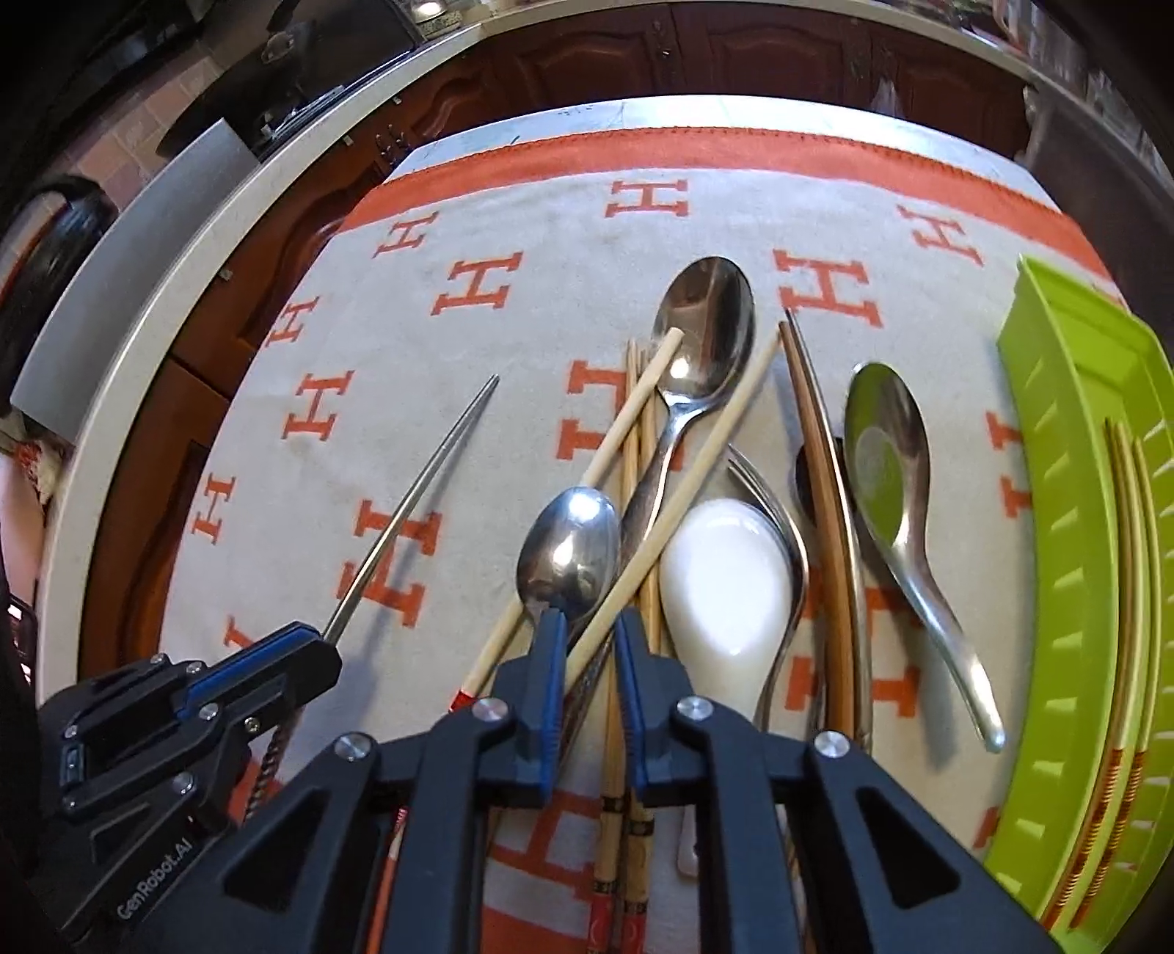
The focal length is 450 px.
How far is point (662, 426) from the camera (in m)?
0.158
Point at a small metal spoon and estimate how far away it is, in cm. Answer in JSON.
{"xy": [571, 551], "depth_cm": 13.5}
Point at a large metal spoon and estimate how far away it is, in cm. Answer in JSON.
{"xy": [704, 315], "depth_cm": 14.9}
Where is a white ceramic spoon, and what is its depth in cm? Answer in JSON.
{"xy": [727, 579], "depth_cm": 11.8}
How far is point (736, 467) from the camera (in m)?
0.143
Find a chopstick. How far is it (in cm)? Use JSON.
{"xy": [410, 507], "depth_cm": 16.6}
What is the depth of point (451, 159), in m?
0.308
